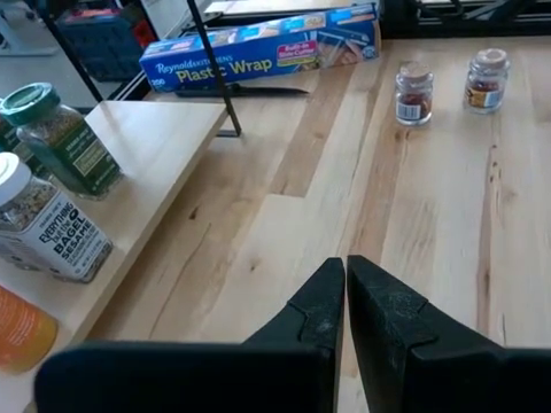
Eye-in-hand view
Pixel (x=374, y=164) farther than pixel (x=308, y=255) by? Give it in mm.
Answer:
53 millimeters
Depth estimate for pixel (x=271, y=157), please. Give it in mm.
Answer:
435 millimeters
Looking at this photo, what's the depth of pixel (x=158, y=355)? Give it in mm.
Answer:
36 millimeters
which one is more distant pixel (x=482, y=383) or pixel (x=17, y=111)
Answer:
Pixel (x=17, y=111)
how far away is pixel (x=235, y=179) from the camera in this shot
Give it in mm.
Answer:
425 millimeters
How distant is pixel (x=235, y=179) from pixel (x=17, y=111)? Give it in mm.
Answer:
201 millimeters
